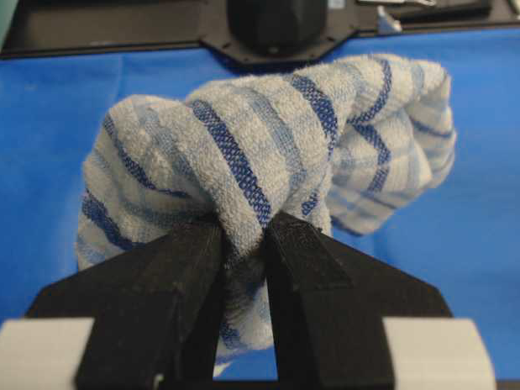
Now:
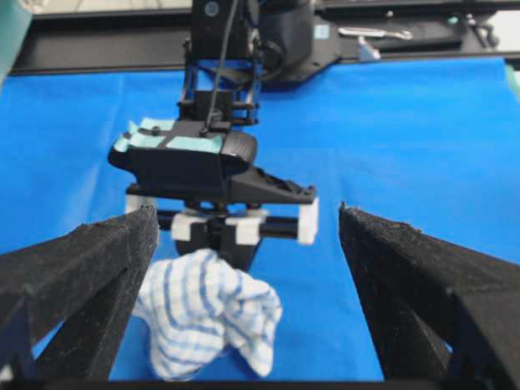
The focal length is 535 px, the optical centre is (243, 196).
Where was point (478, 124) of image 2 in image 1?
[510, 107]
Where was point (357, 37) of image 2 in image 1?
[376, 6]
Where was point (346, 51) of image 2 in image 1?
[364, 23]
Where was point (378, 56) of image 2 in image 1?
[399, 28]
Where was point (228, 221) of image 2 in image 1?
moved
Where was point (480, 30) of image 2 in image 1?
out of view
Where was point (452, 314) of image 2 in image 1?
on the gripper
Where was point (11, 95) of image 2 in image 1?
[3, 81]
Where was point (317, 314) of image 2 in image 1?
hidden
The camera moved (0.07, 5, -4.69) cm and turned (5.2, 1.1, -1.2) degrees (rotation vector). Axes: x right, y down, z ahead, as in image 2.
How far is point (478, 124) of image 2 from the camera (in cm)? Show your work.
Same point in image 1: (510, 107)
Lens distortion: small
Corrected for the turn = (510, 107) rotated by (-5.2, -1.1, 1.2) degrees = (496, 162)
Parallax in y = 162 - 124 = 38 px
Pixels from centre = 162 - 196 = -34 px
Depth = (focal length * move down - pixels from centre * move ahead) / parallax = (535 * 5 - (-34) * (-4.69)) / 38 = (2675 - 159.46) / 38 = 2515.54 / 38 = 66.2 cm
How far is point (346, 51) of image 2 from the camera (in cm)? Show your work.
Same point in image 1: (364, 23)
Lens distortion: small
Corrected for the turn = (364, 23) rotated by (-5.2, -1.1, 1.2) degrees = (353, 78)
Parallax in y = 78 - 51 = 27 px
Pixels from centre = 78 - 196 = -118 px
Depth = (focal length * move down - pixels from centre * move ahead) / parallax = (535 * 5 - (-118) * (-4.69)) / 27 = (2675 - 553.42) / 27 = 2121.58 / 27 = 78.6 cm
